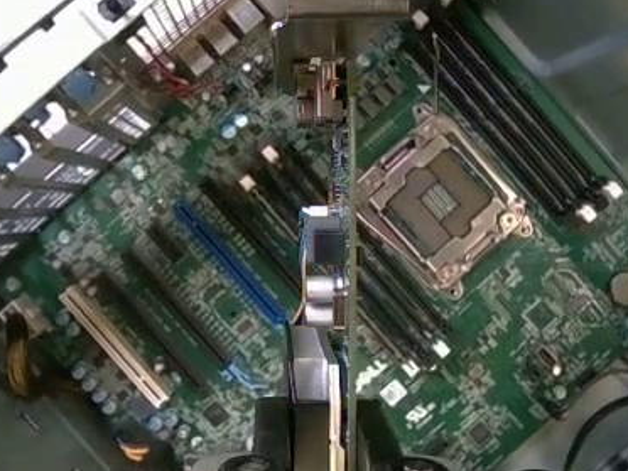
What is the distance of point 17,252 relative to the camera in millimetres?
379

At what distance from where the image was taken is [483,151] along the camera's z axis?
0.40 metres

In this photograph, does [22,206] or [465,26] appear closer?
[22,206]

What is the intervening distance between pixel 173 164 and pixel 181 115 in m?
0.03

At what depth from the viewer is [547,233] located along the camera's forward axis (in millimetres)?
403

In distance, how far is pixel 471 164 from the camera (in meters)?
0.39

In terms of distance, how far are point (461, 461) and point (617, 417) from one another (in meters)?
0.10

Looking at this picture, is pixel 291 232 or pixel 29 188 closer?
pixel 29 188

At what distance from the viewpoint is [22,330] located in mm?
327

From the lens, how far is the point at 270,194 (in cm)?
38.6

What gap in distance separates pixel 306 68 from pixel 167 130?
24.0cm

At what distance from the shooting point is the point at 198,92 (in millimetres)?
381

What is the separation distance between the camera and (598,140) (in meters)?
0.39

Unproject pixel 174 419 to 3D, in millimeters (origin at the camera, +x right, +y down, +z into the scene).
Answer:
(-81, 106, 385)

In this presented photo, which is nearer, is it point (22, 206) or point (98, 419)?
point (22, 206)

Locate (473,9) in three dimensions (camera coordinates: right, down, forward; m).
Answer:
(0.094, -0.133, 0.395)

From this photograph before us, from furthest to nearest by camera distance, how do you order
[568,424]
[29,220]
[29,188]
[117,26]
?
[568,424] > [29,220] > [29,188] > [117,26]

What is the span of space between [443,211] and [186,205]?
15.0 centimetres

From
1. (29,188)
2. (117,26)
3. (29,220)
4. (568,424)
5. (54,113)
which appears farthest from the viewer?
(568,424)

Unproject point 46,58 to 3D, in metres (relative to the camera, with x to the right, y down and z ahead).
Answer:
(-0.097, -0.064, 0.234)

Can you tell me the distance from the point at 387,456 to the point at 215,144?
0.28m

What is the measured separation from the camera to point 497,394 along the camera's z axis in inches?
15.98

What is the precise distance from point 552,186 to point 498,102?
5.9cm
